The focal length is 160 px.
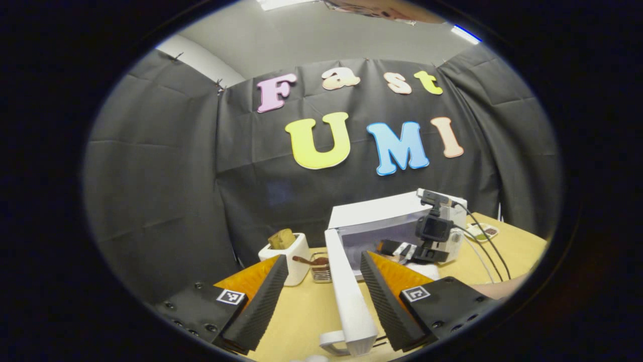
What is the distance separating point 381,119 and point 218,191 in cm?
106.7

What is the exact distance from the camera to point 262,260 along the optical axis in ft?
1.521

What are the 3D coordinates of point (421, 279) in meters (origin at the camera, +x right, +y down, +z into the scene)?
(0.071, 0.077, 0.078)

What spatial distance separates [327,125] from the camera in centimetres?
84.0

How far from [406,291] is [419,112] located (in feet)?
3.765

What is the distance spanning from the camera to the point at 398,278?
0.087m

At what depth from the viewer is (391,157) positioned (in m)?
0.810

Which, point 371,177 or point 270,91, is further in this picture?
point 270,91

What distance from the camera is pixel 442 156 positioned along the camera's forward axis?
78.6cm

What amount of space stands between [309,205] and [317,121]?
530 mm

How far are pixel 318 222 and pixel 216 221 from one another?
22.19 inches

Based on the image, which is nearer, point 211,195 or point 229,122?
point 211,195

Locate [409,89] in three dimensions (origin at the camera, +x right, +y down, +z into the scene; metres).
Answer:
(0.638, -0.775, 0.846)

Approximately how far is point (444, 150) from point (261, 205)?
1168 millimetres

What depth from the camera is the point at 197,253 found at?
1.848 feet

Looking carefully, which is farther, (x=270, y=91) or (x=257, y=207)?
(x=270, y=91)

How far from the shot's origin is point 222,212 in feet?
2.544

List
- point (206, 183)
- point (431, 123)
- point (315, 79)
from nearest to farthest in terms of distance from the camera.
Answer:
1. point (206, 183)
2. point (431, 123)
3. point (315, 79)

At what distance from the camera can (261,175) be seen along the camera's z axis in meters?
0.809

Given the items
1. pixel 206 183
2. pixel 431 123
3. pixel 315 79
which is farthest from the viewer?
pixel 315 79

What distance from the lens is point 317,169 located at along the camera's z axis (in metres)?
0.801

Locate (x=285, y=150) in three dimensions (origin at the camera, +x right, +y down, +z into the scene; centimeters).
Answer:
(-19.3, -20.3, 82.2)

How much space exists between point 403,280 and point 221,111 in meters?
1.273
